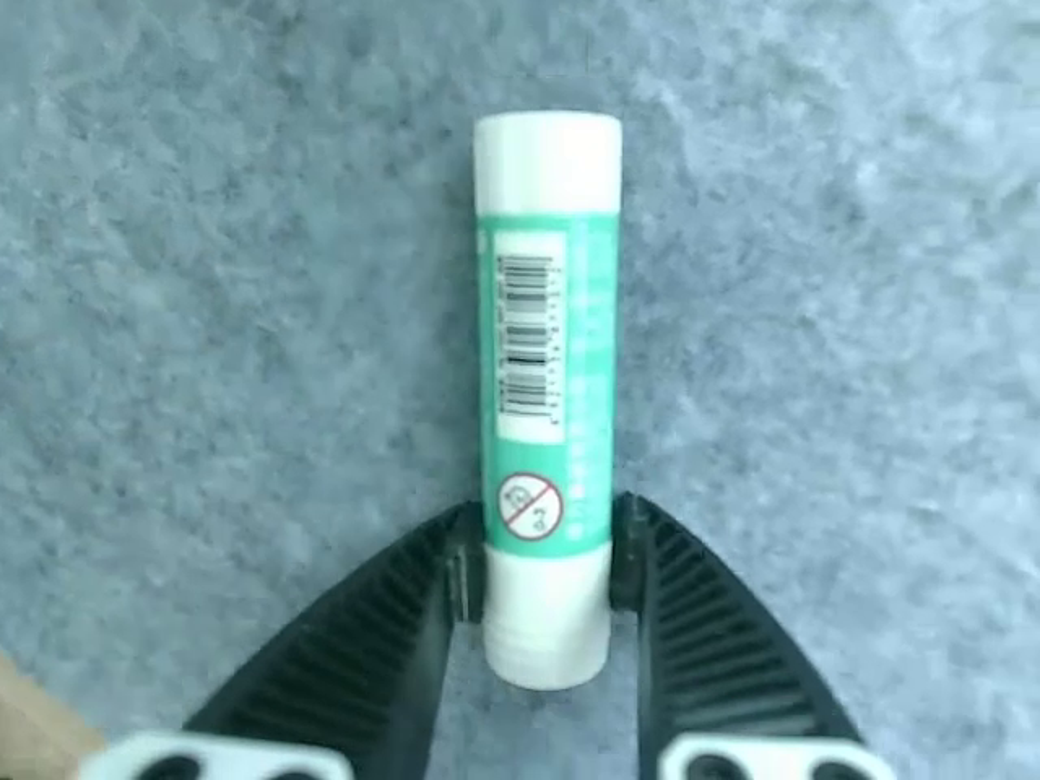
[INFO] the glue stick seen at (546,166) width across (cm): 2
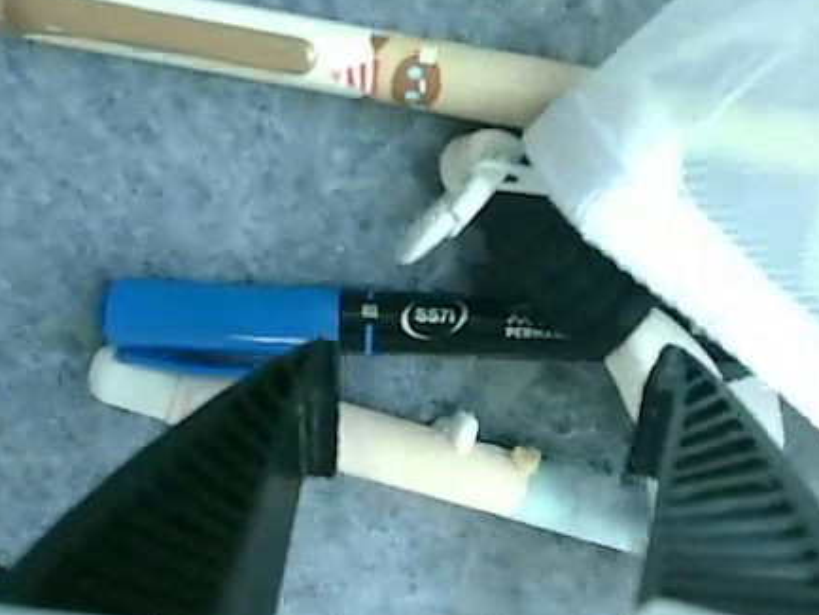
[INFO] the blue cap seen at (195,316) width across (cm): 1
